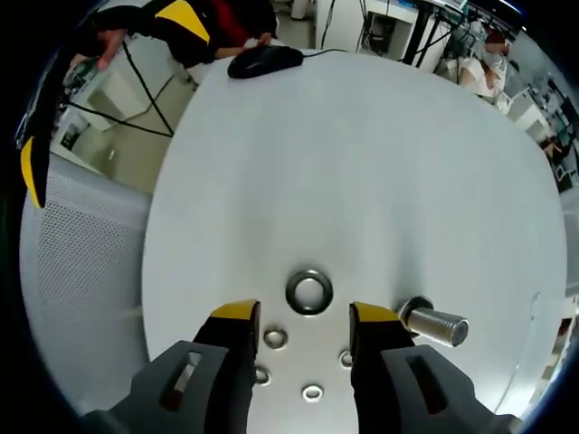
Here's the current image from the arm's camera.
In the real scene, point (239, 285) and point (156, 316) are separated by 10.4 cm, point to point.
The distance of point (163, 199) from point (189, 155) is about 5.6 cm.
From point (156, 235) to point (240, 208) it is 9.9 cm.
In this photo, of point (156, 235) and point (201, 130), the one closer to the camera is point (156, 235).
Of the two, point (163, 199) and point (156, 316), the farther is point (163, 199).
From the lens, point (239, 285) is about 14.3 cm away.
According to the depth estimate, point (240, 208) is 16.0 cm from the camera.
